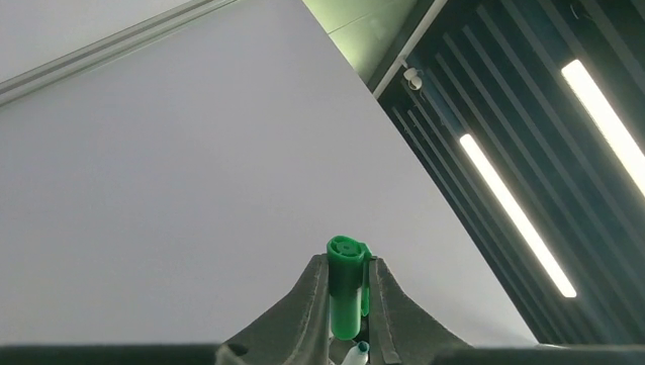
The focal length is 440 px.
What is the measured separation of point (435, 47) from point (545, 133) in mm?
806

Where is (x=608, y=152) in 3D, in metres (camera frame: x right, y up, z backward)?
(1.418, 0.153, -2.047)

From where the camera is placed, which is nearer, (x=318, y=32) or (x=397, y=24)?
(x=318, y=32)

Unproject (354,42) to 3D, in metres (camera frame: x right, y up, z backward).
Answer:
(0.168, 0.707, -2.251)

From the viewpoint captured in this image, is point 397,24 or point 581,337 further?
point 581,337

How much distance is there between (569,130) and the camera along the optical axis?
2148 millimetres

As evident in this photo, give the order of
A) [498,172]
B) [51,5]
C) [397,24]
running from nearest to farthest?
[51,5]
[397,24]
[498,172]

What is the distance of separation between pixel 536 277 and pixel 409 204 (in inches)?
100.53

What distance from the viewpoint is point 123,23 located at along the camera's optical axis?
0.897m

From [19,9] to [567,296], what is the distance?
3233 millimetres

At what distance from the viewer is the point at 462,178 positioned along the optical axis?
119.54 inches

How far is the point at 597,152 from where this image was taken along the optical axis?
2092 mm

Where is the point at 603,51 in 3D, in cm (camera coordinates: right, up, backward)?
(124.4, 58.4, -185.3)

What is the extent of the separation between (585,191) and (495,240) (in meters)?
0.962

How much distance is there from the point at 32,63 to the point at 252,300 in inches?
23.41

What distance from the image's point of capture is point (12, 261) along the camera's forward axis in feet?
2.609

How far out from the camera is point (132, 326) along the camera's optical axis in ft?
2.623

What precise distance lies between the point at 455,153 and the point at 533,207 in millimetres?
627

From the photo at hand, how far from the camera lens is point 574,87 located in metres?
1.910

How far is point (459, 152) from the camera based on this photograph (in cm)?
290.4

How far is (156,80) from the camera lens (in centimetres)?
93.0

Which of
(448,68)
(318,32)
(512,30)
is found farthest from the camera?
(448,68)

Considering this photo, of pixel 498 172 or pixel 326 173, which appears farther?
pixel 498 172
